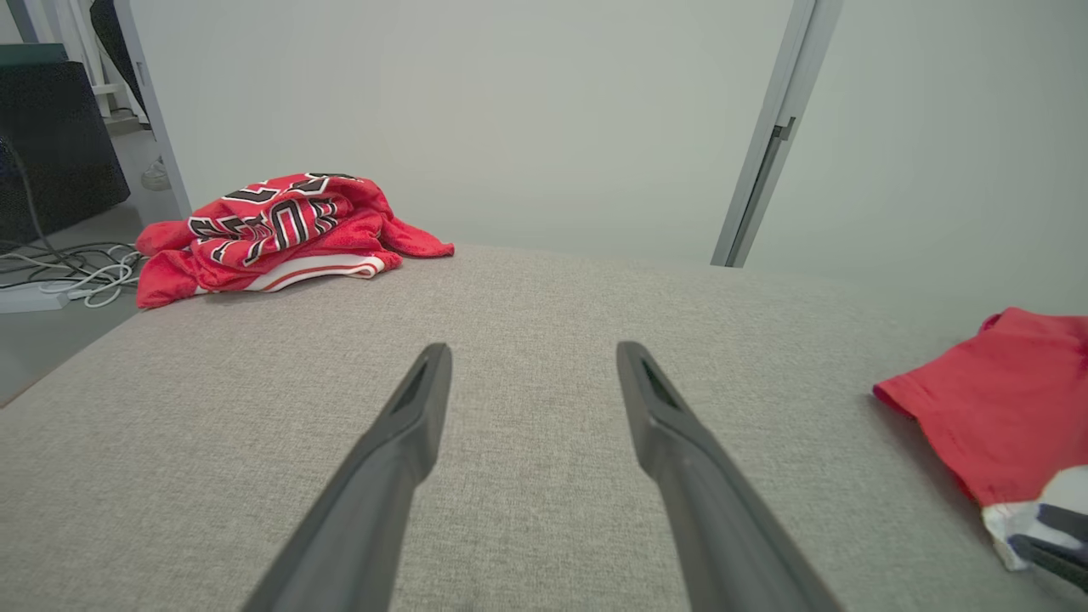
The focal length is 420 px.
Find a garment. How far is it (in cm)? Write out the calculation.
Location: (303, 226)
Edges: (282, 178), (296, 281)
Span in the image = sqrt((296 - 282)^2 + (281 - 178)^2) = 104 px
Physical span: about 8.6 cm
Depth = focal length * physical span / span in the image = 420 * 8.6 / 104 = 34.7 cm
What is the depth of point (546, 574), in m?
0.17
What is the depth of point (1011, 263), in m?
0.71
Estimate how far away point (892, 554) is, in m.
0.18
